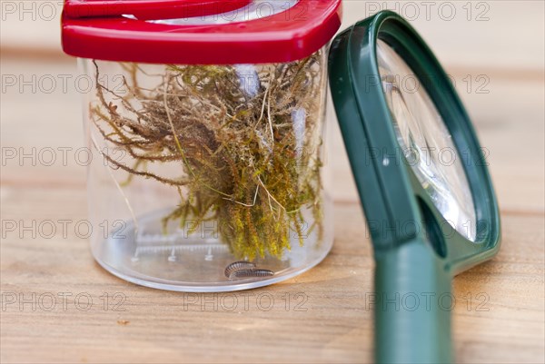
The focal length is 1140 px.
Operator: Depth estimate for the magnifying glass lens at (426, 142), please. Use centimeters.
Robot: 31.1 centimeters
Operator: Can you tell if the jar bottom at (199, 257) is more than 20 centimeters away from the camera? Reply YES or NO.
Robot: YES
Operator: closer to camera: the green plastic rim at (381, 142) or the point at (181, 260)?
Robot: the green plastic rim at (381, 142)
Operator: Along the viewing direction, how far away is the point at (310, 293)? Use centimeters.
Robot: 29.4 centimeters
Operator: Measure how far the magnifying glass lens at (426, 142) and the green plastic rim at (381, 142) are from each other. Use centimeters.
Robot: 4.8 centimeters
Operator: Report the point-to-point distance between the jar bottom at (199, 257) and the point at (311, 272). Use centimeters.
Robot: 3.1 centimeters
